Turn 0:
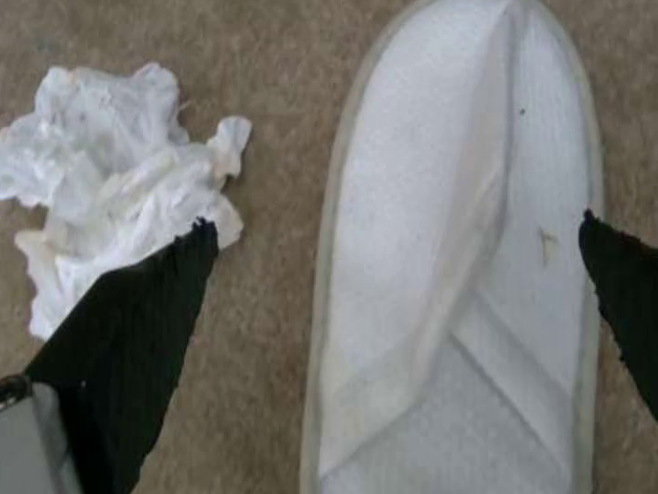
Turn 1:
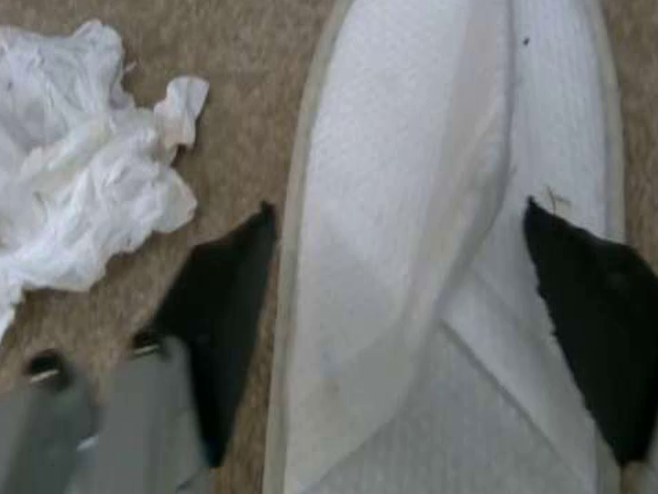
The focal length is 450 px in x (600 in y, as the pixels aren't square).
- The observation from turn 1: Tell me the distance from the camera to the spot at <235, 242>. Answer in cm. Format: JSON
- {"result_cm": 11.2}
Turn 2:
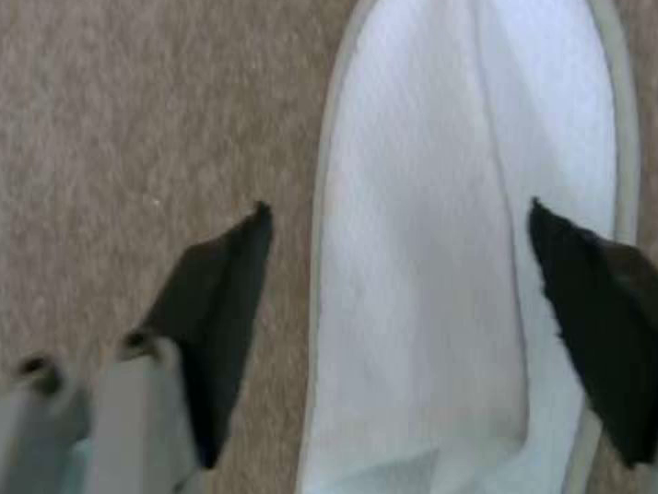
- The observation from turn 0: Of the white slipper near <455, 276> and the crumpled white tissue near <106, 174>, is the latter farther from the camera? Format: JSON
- {"result": true}
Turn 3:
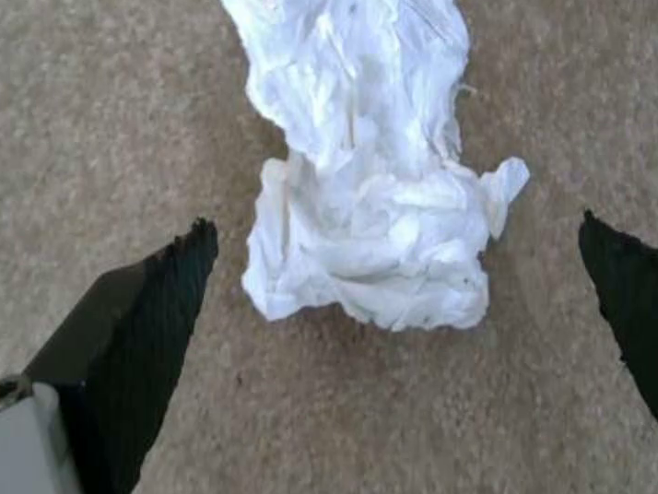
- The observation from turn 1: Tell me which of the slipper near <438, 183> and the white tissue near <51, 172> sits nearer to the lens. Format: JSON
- {"result": "slipper"}
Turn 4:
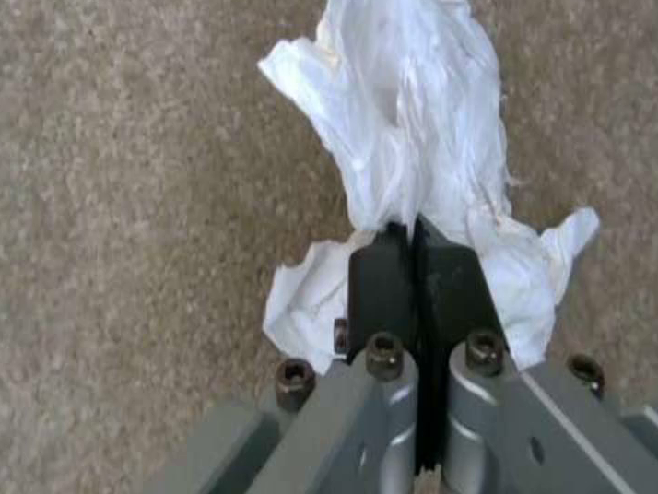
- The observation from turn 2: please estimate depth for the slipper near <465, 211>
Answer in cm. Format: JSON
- {"result_cm": 13.4}
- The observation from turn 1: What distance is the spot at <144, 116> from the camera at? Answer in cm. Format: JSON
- {"result_cm": 17.6}
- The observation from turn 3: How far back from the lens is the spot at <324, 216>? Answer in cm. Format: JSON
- {"result_cm": 15.0}
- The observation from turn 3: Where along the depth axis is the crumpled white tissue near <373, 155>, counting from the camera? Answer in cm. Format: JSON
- {"result_cm": 15.2}
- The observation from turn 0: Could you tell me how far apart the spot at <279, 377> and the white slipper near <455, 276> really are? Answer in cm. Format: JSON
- {"result_cm": 7.5}
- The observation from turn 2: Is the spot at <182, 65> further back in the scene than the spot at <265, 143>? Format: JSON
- {"result": true}
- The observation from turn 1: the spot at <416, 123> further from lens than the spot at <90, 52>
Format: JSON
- {"result": false}
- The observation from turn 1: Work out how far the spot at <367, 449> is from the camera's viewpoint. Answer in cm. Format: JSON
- {"result_cm": 11.8}
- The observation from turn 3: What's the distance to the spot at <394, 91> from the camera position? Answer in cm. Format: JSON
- {"result_cm": 16.0}
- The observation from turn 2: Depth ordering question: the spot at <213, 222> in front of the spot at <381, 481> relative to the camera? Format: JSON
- {"result": false}
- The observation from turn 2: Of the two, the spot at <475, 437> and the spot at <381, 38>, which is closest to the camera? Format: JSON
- {"result": "spot at <475, 437>"}
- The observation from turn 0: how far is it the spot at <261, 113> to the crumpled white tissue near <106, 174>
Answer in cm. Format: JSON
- {"result_cm": 7.4}
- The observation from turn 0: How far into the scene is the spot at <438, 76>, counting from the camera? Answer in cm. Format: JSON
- {"result_cm": 19.1}
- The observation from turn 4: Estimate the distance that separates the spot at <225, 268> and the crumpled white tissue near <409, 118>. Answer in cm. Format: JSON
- {"result_cm": 6.6}
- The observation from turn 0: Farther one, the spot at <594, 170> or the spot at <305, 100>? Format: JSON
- {"result": "spot at <305, 100>"}
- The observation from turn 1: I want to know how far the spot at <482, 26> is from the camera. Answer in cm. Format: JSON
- {"result_cm": 14.6}
